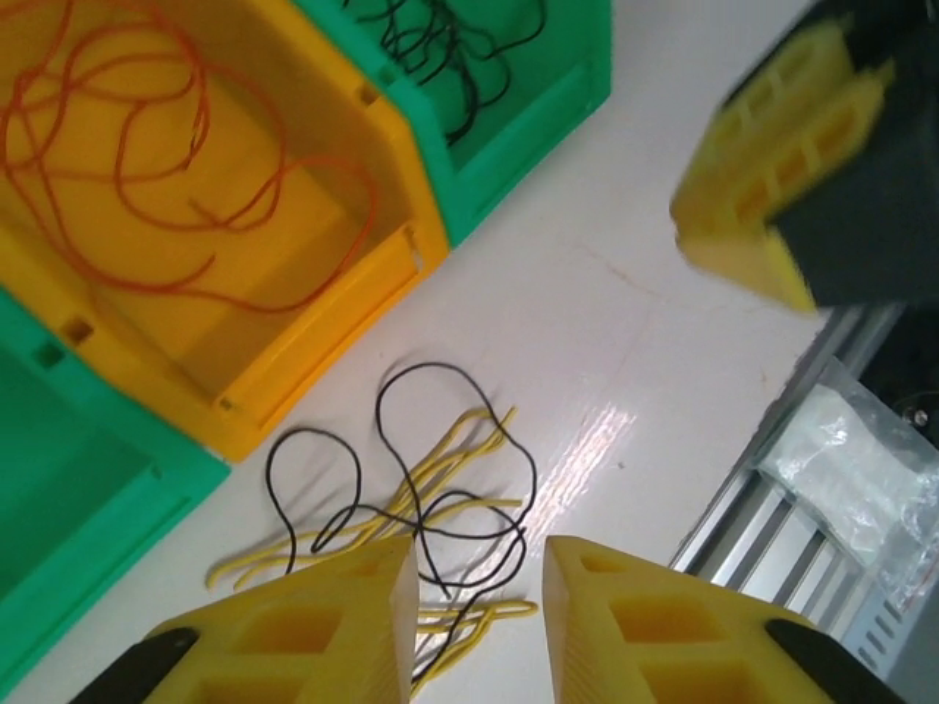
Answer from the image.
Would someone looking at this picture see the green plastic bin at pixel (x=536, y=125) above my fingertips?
yes

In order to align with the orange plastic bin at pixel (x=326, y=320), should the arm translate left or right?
left

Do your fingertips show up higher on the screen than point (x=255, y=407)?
no

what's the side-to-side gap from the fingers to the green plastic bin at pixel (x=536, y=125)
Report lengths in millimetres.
right by 25

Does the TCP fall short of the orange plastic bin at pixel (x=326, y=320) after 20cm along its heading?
no

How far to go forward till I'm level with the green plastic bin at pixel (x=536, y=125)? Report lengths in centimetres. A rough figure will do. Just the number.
20

